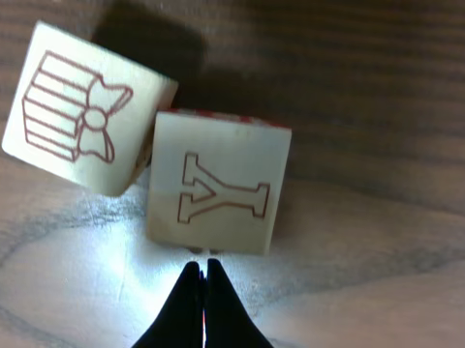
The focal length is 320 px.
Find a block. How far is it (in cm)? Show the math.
Location: (91, 96)
Endpoints: (18, 85), (150, 142)
Span in pixels = sqrt((150 - 18)^2 + (142 - 85)^2) = 144 px
Physical span ≈ 3.1 cm
Depth = focal length * physical span / span in pixels = 320 * 3.1 / 144 = 6.9 cm
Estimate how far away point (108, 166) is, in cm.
7.1
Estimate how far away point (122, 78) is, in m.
0.067
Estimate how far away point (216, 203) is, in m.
0.075
